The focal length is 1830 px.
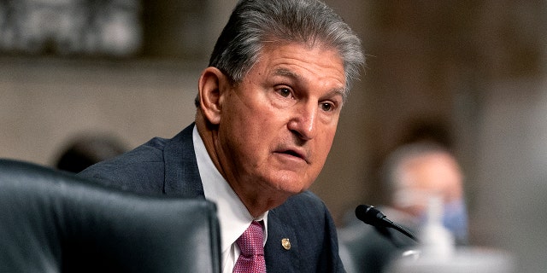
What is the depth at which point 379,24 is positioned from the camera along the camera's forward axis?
13.9 metres

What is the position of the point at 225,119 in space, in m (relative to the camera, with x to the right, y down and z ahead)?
(-0.11, -0.04, 4.20)

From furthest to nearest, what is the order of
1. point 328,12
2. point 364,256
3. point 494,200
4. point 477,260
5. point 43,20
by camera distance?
1. point 494,200
2. point 43,20
3. point 364,256
4. point 328,12
5. point 477,260

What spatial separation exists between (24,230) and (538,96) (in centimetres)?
1152

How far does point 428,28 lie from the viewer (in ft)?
45.8

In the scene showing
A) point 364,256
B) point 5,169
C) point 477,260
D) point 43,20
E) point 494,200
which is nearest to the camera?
point 5,169

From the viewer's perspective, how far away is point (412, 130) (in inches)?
556

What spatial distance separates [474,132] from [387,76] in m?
0.80

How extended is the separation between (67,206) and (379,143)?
11830 mm

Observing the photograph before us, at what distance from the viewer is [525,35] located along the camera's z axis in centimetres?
1363

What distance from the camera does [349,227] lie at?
6824 mm

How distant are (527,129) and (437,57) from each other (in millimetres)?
889

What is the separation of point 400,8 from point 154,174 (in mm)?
10144

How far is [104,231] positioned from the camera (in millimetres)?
2424

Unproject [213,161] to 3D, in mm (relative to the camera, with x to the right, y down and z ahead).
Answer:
(-140, 59, 4277)

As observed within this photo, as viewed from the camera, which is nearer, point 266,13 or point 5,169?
point 5,169

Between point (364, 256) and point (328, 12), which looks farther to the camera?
point (364, 256)

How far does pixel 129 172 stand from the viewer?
3916mm

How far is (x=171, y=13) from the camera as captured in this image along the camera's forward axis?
12.3 m

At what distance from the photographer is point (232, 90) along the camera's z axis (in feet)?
13.7

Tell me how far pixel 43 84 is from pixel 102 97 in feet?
1.57

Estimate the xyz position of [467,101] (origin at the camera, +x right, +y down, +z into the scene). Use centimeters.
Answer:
(148, -27, 1396)
